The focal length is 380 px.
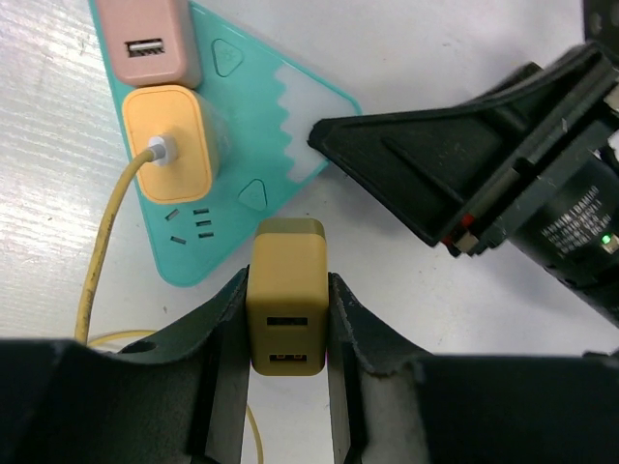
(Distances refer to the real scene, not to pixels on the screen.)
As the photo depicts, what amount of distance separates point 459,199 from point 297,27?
0.136 metres

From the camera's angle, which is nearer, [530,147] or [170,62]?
[170,62]

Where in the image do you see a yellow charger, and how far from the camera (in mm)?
(169, 139), 138 mm

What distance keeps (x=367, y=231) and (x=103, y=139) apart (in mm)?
171

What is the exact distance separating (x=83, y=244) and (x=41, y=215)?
0.025 m

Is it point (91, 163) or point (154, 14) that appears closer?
point (154, 14)

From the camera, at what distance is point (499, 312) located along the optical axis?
335 millimetres

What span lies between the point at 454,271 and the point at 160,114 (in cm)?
25.0

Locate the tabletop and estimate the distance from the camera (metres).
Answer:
[435,58], 0.250 metres

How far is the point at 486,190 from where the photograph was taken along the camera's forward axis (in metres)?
0.164

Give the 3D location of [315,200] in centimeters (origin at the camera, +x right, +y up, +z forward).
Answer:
(0.5, 2.2, 24.7)

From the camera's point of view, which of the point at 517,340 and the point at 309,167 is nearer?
the point at 309,167

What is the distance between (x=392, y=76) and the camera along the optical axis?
0.244 meters

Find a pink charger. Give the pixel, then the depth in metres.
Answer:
(150,43), 0.127 metres

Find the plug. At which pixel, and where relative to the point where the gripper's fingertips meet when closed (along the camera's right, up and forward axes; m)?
(287, 295), offset (0.000, -0.001, -0.034)

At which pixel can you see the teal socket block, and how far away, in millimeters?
[261,126], 182 millimeters

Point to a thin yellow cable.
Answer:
(103, 242)

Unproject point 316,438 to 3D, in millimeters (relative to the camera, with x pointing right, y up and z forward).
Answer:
(7, -163, 300)

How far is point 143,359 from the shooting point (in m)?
0.062

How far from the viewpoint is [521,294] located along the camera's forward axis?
0.339 m

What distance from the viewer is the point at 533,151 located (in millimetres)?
155

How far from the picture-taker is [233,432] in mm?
100

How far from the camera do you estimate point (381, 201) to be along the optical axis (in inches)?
7.15
